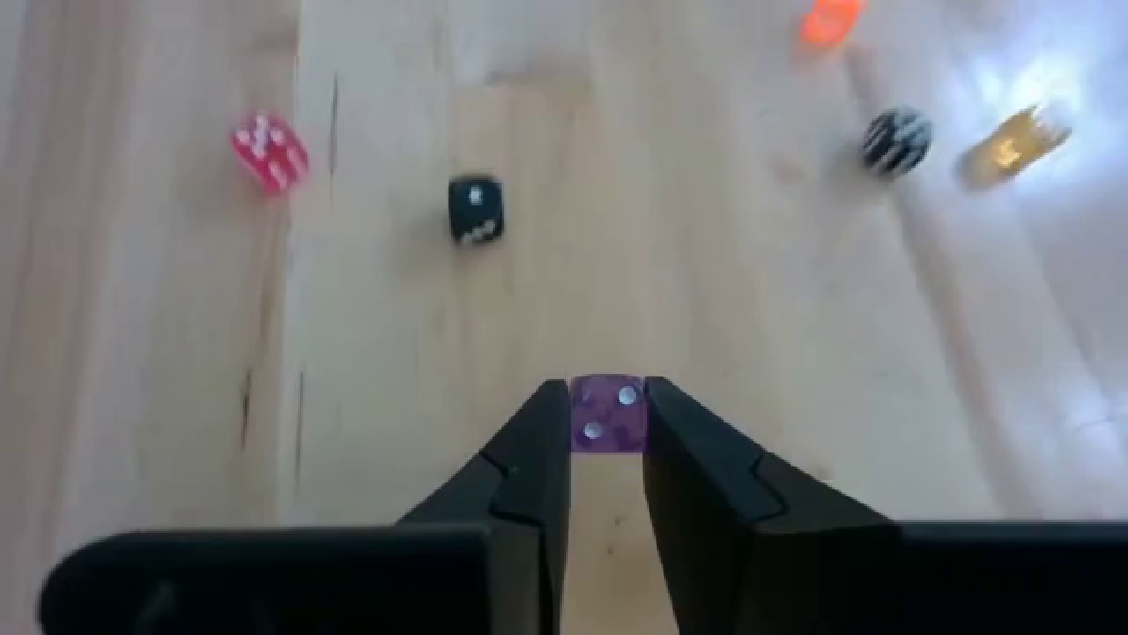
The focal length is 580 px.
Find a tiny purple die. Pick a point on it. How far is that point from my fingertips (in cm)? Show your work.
Where the fingertips would meet: at (614, 415), depth ~ 10.9 cm
Tiny purple die: at (607, 410), depth ~ 10.1 cm
Forward = object depth - fingertip depth = 10.1 - 10.9 = -0.8 cm
Right of the fingertips ~ -0.2 cm
Down from the fingertips ~ -0.2 cm
Straight-line distance = sqrt(forward**2 + right**2 + down**2) = sqrt((-0.8)**2 + (-0.2)**2 + (-0.2)**2) = 0.8 cm
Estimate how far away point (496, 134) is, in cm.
16.9
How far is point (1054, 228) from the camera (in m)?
0.177
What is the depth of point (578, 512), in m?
0.135
